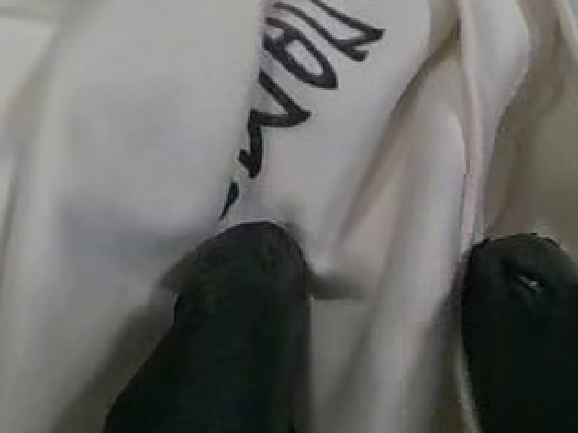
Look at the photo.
1. What is the depth value of the spot at pixel 289,32? Reply in plain English.
11.4 centimetres.
2. Does the spot at pixel 151,244 fall at a range of less than 20 centimetres from the camera?
yes
3. Depth to the spot at pixel 274,215, please. Reply in plain English.
Close to 10.4 centimetres.
4. How far are the spot at pixel 151,244 and the spot at pixel 289,32 from each other? Reply in plain English.
Somewhere around 4.3 centimetres.
5. Where along the depth axis is the spot at pixel 63,217, counting from the camera? Reply in plain English.
It's roughly 8.5 centimetres from the lens.
6. If I'm looking through this camera, how far away is the spot at pixel 94,101? Reply in plain English.
The camera is 9.4 centimetres from the spot at pixel 94,101.
